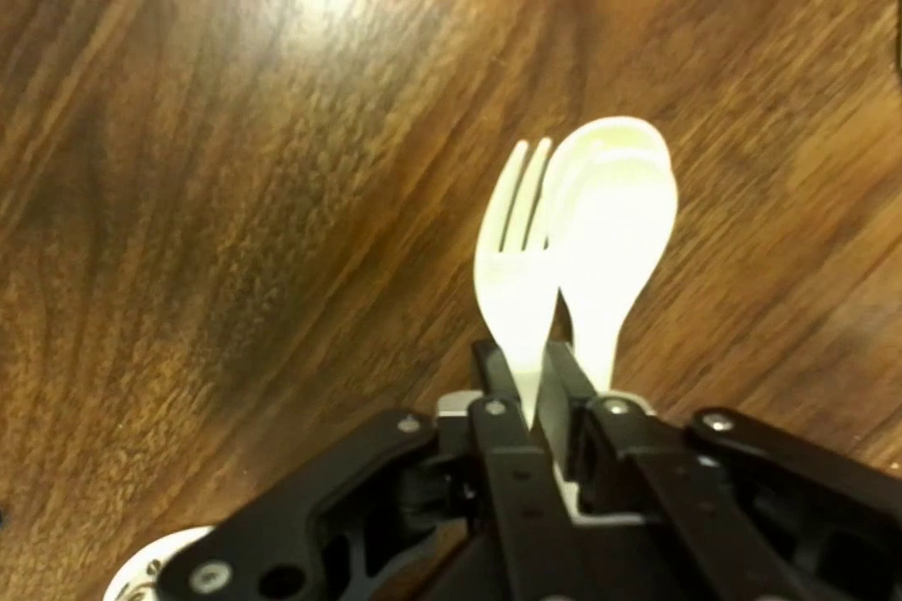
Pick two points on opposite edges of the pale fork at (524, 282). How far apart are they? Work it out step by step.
Physical size ≈ 2.5 cm
Edges: (475, 285), (557, 281)
Apparent size = √((557 − 475)² + (285 − 281)²) = 82 px
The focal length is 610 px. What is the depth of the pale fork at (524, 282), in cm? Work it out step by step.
Depth = focal length × physical size / apparent size = 610 × 2.5 / 82 = 18.6 cm
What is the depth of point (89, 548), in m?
0.223
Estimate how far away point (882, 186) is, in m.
0.194
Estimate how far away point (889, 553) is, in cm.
9.4
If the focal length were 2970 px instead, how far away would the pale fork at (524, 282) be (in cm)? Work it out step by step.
Depth = focal length × physical size / apparent size = 2970 × 2.5 / 82 = 90.5 cm
